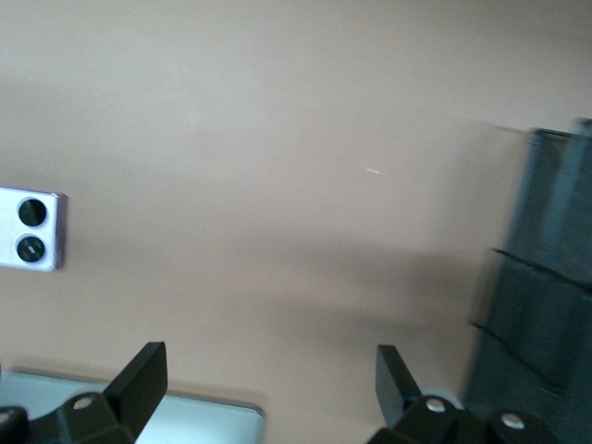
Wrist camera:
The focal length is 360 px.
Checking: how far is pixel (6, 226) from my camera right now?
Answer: 37.7 centimeters
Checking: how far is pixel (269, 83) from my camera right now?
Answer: 37.5 centimeters
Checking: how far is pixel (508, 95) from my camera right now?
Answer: 37.6 centimeters
